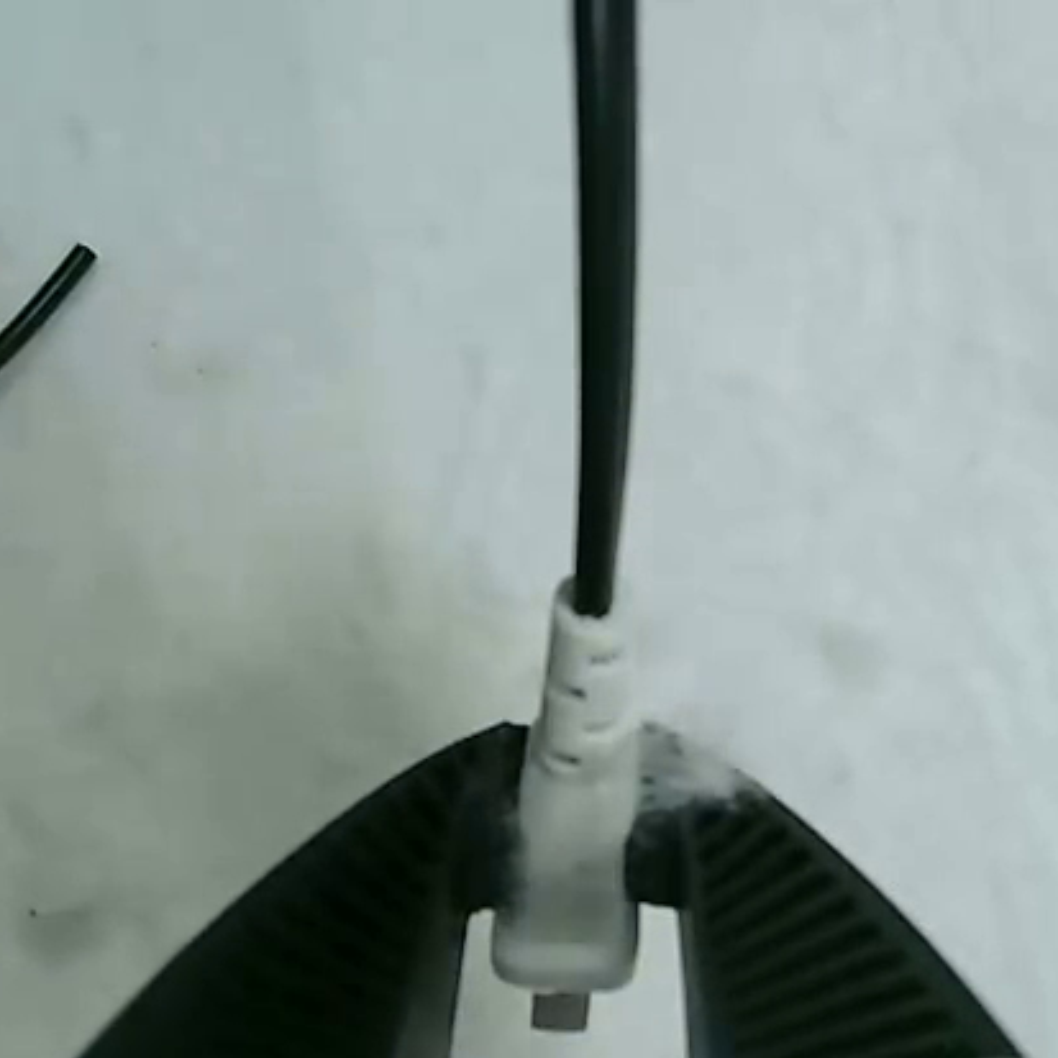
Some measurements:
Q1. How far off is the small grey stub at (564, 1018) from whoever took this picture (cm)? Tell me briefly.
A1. The small grey stub at (564, 1018) has a depth from the camera of 13.8 cm.

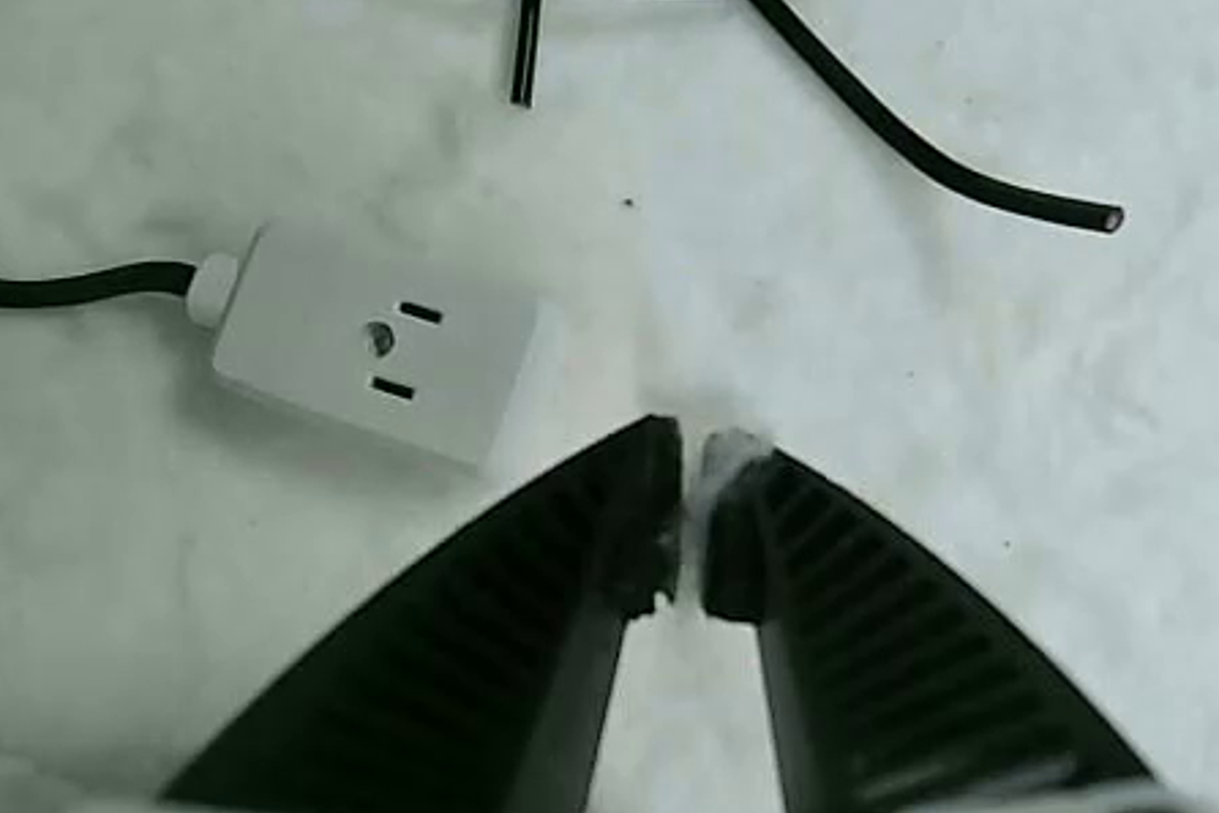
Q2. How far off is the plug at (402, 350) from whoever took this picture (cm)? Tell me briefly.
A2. The plug at (402, 350) has a depth from the camera of 18.1 cm.

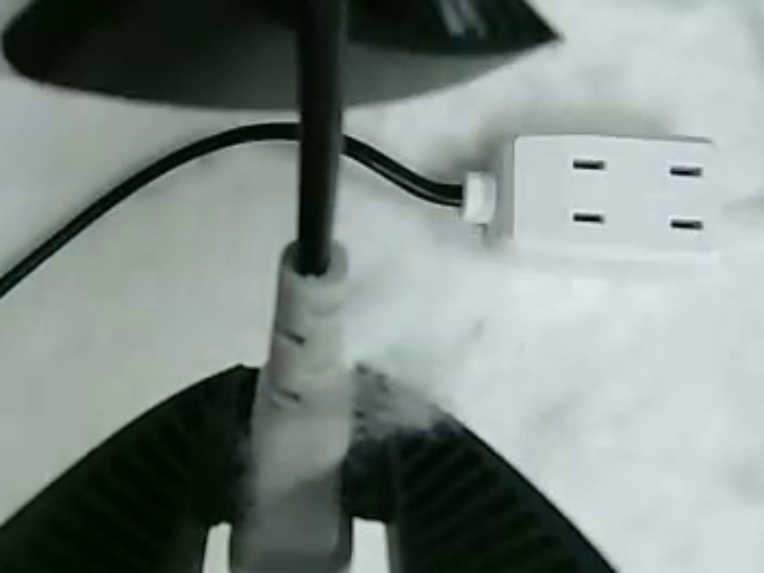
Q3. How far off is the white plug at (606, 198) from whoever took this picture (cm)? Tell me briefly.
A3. The white plug at (606, 198) has a depth from the camera of 21.2 cm.

